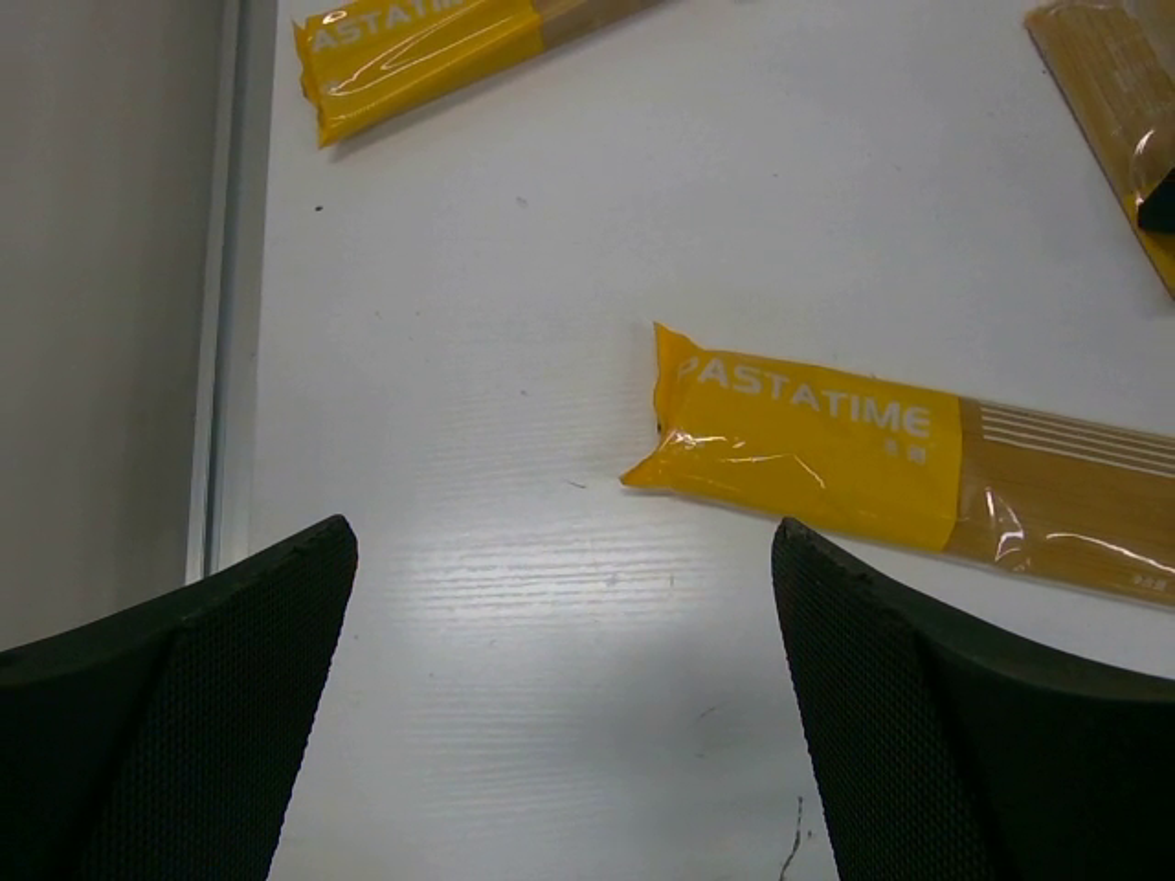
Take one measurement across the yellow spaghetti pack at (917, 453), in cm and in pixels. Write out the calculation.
Real span ≈ 7.7 cm
Endpoints: (897, 544), (931, 392)
Span in the image = √((931 − 897)² + (544 − 392)²) = 156 px
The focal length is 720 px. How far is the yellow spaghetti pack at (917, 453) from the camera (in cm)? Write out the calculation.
Depth = focal length × real span / span in the image = 720 × 7.7 / 156 = 35.5 cm
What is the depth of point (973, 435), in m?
0.34
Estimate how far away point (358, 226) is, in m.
0.41
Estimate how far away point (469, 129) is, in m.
0.42
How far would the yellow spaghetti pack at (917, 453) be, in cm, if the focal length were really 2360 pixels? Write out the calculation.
Depth = focal length × real span / span in the image = 2360 × 7.7 / 156 = 116.5 cm
